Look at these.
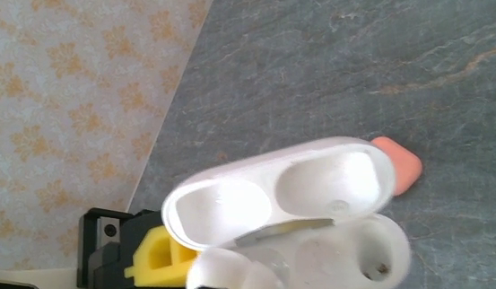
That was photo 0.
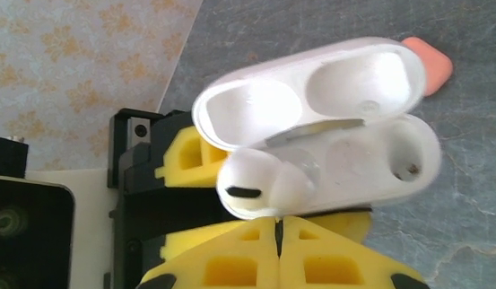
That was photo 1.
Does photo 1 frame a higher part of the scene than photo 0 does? no
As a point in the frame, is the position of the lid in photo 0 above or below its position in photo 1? below
